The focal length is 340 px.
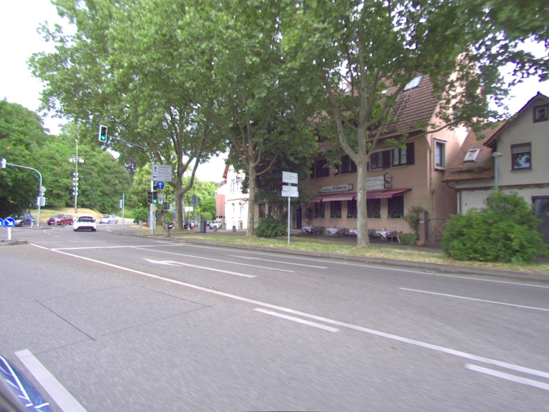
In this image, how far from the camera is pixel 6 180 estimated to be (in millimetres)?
42383

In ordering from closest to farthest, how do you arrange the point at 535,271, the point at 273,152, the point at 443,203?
1. the point at 535,271
2. the point at 443,203
3. the point at 273,152

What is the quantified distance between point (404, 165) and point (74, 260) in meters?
18.1

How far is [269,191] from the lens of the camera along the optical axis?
81.5 feet

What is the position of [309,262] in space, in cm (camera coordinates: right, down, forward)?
(121, 188, 1166)

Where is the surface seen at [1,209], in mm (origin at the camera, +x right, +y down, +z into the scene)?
(-40944, 463, 52732)

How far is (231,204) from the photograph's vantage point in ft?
175

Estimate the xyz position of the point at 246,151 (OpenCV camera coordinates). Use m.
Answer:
(-1.94, -3.69, 23.94)

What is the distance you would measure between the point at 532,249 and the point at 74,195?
89.0 m

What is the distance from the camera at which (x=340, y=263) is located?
37.5ft

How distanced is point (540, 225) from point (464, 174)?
7.88 metres

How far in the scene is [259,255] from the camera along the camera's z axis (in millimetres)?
13699

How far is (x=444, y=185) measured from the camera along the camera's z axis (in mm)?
20787

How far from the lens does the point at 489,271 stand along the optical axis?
9.74 metres

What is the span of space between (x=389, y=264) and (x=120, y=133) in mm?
29120

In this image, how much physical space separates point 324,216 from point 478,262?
15747mm

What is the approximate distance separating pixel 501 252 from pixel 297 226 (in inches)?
797

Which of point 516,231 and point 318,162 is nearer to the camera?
point 516,231

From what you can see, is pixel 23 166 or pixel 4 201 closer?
pixel 23 166

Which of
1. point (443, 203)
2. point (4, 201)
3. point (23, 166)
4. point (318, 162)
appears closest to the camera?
point (443, 203)

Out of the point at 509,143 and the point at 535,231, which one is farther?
the point at 509,143

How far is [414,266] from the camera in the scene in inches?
434

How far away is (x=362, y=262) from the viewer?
12157 millimetres
